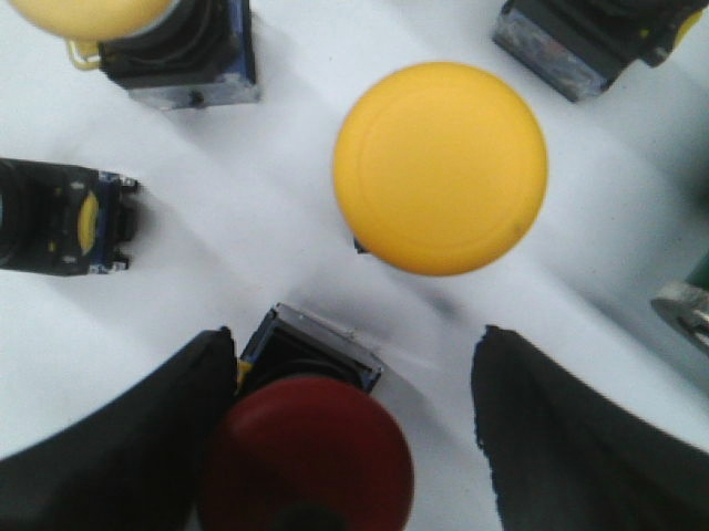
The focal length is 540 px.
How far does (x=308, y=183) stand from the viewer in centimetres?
17.1

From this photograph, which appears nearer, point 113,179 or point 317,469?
point 317,469

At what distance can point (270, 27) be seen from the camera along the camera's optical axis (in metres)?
0.17

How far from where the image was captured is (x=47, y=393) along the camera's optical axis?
0.17m

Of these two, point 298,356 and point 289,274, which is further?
point 289,274

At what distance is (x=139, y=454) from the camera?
0.254 feet

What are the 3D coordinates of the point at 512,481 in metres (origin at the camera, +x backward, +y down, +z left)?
(-0.100, 0.044, -0.029)

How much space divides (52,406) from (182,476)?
0.10 metres

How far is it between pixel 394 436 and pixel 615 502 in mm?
40

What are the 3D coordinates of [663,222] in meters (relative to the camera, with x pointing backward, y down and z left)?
(-0.167, -0.006, -0.094)

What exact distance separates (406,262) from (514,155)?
0.086 ft

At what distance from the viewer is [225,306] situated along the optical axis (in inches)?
6.74

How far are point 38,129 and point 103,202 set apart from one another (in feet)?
0.17

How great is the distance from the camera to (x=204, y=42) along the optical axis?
5.26 inches

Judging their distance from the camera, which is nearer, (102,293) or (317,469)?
(317,469)

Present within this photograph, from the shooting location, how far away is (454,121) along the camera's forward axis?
9.5cm

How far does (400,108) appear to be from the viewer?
95 mm

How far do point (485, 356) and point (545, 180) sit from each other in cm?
4.2

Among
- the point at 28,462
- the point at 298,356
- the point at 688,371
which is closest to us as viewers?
the point at 28,462

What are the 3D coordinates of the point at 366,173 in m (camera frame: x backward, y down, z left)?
(-0.095, -0.012, -0.002)

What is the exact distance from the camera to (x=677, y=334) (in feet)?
0.55

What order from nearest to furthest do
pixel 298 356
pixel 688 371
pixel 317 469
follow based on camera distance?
1. pixel 317 469
2. pixel 298 356
3. pixel 688 371
